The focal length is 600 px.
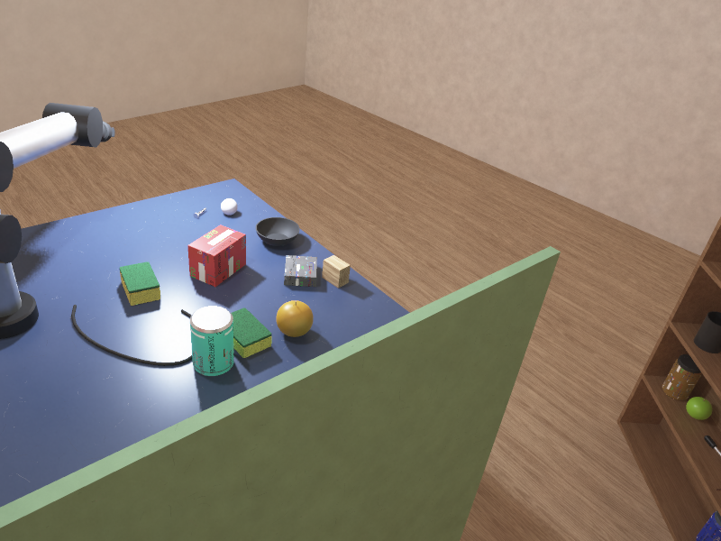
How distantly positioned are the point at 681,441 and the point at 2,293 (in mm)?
1869

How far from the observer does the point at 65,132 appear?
3.916 feet

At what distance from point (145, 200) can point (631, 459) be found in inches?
71.17

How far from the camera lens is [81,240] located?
1395mm

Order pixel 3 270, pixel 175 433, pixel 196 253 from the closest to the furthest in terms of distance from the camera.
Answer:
pixel 175 433 < pixel 3 270 < pixel 196 253

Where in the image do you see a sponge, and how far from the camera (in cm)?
[140, 283], 122.3 cm

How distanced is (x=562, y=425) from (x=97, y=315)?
1.681m

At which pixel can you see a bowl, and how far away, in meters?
(277,231), 1.507 meters

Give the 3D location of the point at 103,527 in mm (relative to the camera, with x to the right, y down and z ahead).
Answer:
(-249, 248, 578)

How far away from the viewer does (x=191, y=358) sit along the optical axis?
1.109 m

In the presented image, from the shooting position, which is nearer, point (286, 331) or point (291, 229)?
point (286, 331)

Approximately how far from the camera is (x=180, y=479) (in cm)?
62.0

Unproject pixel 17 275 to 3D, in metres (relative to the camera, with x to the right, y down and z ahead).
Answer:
(-0.724, 0.010, 1.262)

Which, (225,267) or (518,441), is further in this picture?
(518,441)

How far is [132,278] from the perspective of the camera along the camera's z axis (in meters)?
1.235

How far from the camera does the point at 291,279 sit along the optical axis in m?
1.325

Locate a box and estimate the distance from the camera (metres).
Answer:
(217, 255), 1.266 metres

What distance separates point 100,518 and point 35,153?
2.584 feet

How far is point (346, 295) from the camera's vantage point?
4.356 ft

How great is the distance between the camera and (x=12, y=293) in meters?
1.095
